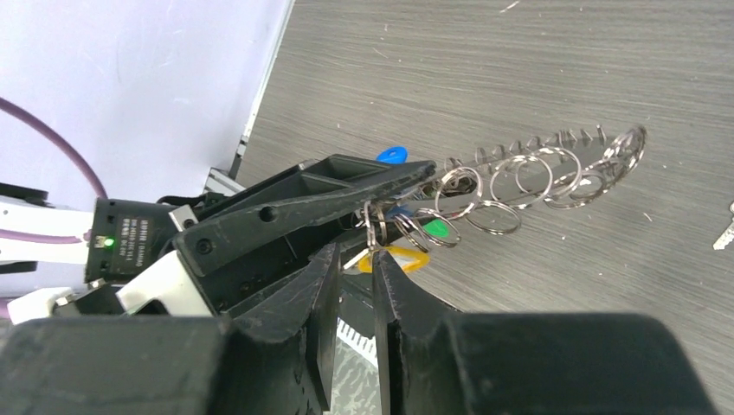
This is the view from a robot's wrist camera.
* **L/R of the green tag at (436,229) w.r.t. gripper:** right
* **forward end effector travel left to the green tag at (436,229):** 0.023 m
